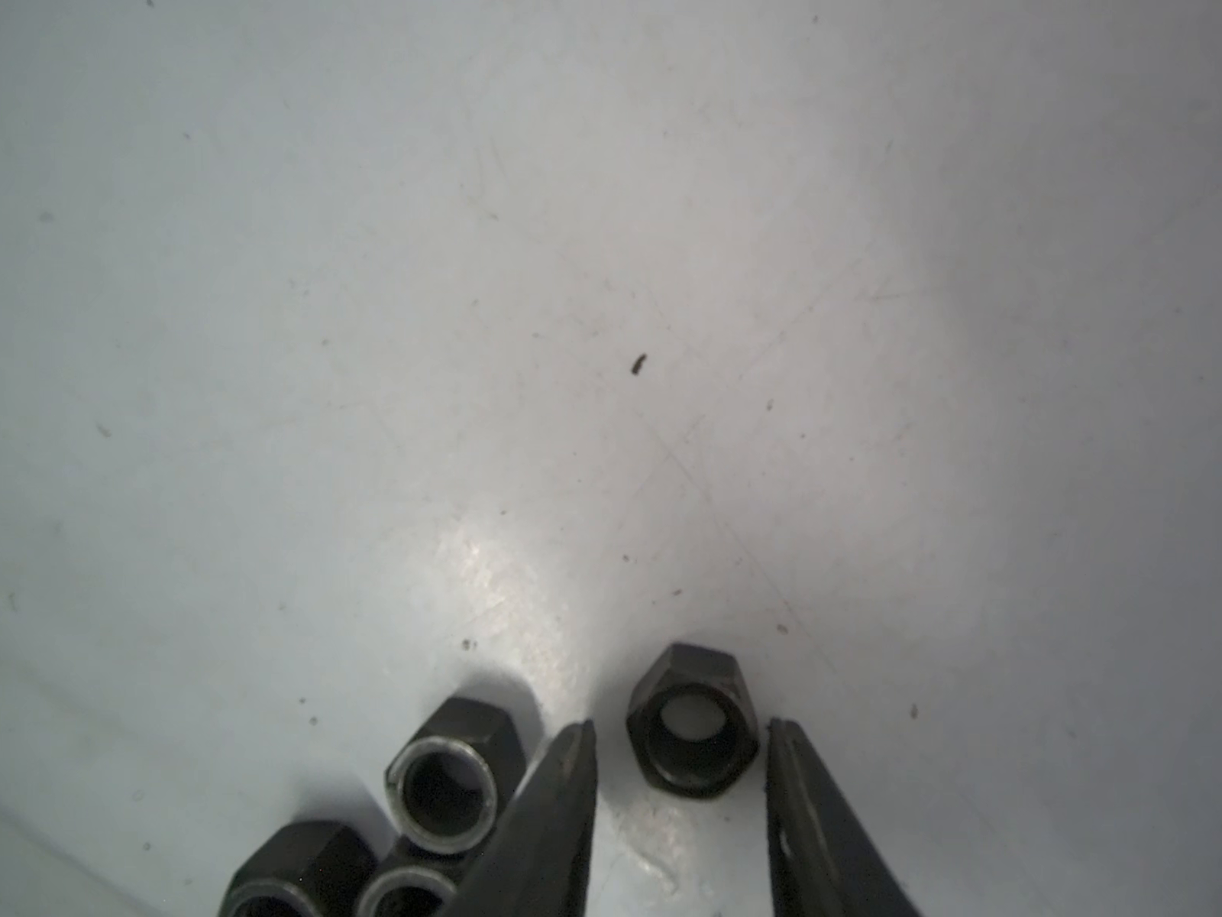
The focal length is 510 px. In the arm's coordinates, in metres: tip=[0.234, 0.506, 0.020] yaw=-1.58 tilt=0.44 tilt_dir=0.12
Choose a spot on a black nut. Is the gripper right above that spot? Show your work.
Black nut: pixel (696, 746)
Spot straight below the gripper: (687, 751)
Error right in the image ≈ 0.002 m
Error up in the image ≈ 0.002 m
Image right, in the arm's axes = (cos(yaw), sin(yaw)) = (cos(-1.58), sin(-1.58)) = (-0.009, -1.000)
Image up, in the arm's axes = (-sin(yaw), cos(yaw)) = (1.000, -0.009)
Move = error right × image right + error up × image up = 0.002 × (-0.009, -1.000) + 0.002 × (1.000, -0.009) = (0.002, -0.002) m
New position = tip + move = (0.234, 0.506) + (0.002, -0.002) = (0.236, 0.504) m
Length of the move = √(0.002² + (-0.002)²) = 0.003 m
Lined up (within 0.02 m)? 0.003 < 0.02, so yes
